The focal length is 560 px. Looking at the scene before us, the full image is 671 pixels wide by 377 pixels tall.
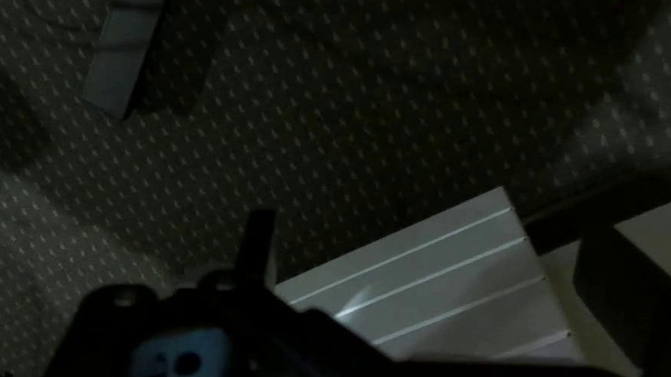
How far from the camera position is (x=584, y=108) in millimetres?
786

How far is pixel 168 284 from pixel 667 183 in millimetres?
803

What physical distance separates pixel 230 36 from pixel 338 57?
16.4 centimetres

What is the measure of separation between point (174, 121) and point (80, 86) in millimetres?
160

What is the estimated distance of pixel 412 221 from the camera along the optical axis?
88.1 centimetres

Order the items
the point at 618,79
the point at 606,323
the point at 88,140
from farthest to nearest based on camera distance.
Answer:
the point at 88,140 > the point at 618,79 > the point at 606,323

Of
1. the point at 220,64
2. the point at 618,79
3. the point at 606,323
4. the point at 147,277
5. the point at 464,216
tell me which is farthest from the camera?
the point at 147,277

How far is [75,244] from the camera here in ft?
3.217

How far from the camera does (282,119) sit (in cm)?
85.3

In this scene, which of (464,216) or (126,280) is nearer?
(464,216)

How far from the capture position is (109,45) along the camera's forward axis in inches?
30.24

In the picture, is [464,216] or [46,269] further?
[46,269]

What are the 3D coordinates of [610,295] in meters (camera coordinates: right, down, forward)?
(0.071, 0.027, 0.145)

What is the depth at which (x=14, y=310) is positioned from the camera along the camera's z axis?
1.046 metres

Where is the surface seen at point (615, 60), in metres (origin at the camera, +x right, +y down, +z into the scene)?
(0.382, -0.175, 0.759)

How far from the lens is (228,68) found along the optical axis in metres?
0.837

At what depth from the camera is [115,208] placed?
3.104ft

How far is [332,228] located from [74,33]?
19.80 inches

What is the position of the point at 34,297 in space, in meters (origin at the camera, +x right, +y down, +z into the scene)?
(-0.549, 0.199, 1.030)

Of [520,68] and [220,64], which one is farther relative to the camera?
[220,64]

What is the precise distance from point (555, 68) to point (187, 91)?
540mm

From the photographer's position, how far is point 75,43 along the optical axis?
85.8cm

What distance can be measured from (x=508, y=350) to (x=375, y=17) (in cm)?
52.6
